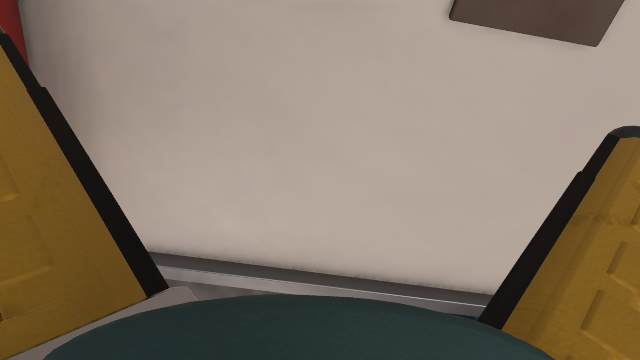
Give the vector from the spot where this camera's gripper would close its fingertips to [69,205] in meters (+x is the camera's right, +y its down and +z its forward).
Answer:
(-0.030, 0.012, -0.046)

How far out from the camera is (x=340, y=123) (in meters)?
0.374

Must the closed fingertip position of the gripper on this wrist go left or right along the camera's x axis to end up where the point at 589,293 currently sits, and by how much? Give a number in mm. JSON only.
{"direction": "right", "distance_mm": 37}

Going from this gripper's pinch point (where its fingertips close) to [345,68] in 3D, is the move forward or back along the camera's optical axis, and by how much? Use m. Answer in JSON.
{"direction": "forward", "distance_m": 0.228}

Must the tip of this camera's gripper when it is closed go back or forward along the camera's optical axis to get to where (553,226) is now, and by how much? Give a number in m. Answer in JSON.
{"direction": "back", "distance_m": 0.029}

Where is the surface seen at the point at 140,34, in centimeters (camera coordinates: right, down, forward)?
(-10.4, -8.4, 33.2)

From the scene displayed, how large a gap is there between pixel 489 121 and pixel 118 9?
0.236 meters

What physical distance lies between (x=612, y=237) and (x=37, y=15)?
1.083ft

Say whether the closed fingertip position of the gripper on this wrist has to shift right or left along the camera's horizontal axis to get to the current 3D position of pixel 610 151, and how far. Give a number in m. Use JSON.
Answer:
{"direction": "right", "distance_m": 0.056}

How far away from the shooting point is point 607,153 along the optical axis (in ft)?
0.352

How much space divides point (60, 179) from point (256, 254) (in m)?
0.397

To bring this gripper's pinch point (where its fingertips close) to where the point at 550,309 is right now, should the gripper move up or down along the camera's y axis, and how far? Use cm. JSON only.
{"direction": "down", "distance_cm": 2.6}

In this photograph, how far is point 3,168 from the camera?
0.239 ft

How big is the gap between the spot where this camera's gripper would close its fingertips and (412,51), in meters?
0.236

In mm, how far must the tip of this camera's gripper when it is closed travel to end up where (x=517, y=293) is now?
55

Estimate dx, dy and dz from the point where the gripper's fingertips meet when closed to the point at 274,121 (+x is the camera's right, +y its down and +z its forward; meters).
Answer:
(-0.029, -0.029, 0.256)

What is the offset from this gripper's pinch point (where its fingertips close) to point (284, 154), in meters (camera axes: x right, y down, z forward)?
(-0.023, -0.008, 0.275)

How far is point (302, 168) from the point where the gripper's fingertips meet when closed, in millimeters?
284

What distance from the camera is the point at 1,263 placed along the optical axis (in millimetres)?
63

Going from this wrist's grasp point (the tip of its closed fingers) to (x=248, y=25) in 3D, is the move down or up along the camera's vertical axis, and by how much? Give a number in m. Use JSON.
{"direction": "up", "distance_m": 0.079}
